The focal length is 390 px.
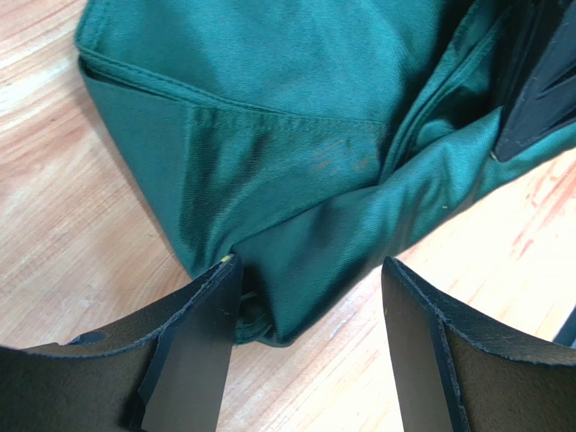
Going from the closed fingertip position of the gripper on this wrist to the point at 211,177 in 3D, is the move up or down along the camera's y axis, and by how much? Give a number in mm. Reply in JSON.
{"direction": "up", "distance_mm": 37}

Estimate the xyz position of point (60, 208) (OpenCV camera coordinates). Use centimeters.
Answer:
(-8.8, -0.3, 15.7)

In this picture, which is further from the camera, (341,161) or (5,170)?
(341,161)

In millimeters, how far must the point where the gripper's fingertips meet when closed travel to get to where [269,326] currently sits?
38

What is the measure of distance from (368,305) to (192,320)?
0.407 ft

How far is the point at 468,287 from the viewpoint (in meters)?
0.216

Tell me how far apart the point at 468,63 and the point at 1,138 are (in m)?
0.214

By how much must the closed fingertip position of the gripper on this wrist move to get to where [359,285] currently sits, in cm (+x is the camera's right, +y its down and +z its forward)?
(2.7, 1.5, 4.6)

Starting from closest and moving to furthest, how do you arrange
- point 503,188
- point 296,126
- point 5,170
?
1. point 5,170
2. point 296,126
3. point 503,188

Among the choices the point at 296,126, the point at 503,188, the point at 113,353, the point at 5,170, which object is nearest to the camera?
the point at 113,353

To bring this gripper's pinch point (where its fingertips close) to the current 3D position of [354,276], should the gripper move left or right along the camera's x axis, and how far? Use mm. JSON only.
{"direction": "right", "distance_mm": 20}

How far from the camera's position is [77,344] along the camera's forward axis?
7.3 cm

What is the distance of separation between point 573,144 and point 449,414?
0.235 metres

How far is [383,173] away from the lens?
197 mm

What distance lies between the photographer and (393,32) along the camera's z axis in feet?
0.672

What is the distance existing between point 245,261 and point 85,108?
0.089 metres

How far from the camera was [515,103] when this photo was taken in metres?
0.181

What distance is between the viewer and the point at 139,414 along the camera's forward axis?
65 mm

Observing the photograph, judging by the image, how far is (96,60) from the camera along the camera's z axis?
0.518 ft

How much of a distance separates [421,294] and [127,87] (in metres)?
0.138

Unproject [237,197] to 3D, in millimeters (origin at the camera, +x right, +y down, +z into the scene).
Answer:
(-22, -8, 175)

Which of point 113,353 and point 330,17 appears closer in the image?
point 113,353

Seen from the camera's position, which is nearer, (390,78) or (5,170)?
(5,170)

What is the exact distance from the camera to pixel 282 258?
170 millimetres

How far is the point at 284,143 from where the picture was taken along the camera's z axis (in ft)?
0.604

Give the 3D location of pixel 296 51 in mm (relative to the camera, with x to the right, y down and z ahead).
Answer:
(4, -79, 189)

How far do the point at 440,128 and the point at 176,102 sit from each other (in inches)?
5.24
